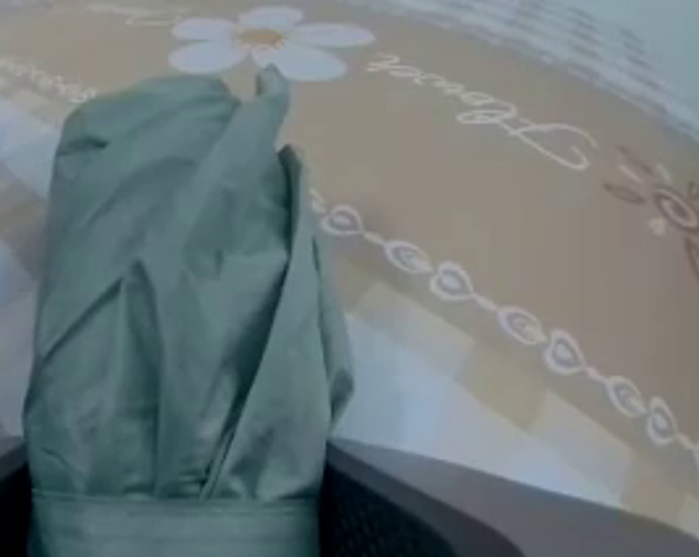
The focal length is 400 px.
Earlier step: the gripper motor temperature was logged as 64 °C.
(1) The point at (311,405) or the point at (95,403), which one's closer?
Solution: the point at (95,403)
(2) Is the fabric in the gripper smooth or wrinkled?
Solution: Wrinkled and bunched up
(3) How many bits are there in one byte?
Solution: Eight bits
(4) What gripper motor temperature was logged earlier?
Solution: 64 °C
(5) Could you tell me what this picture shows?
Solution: A bunched-up piece of green fabric sits between dark gripper fingers above a tan and white patterned surface with flowers and cursive lettering.
